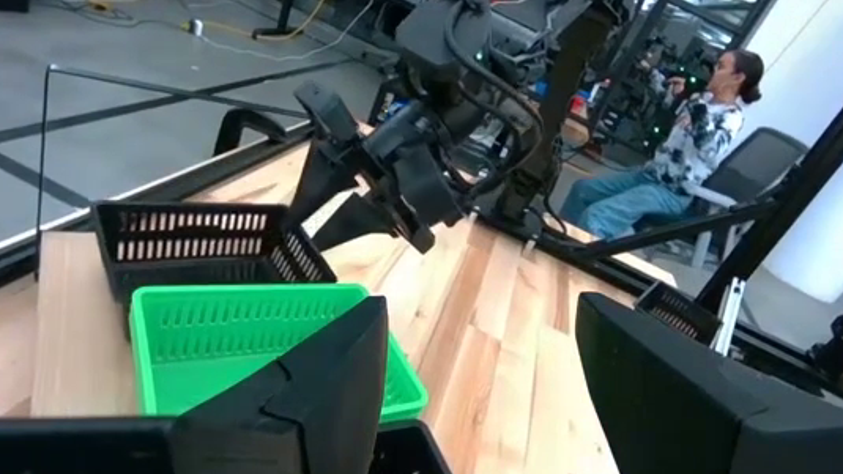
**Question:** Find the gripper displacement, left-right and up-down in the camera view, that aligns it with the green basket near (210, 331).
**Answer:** 0.156 m left, then 0.121 m down

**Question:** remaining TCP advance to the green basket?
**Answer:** 0.191 m

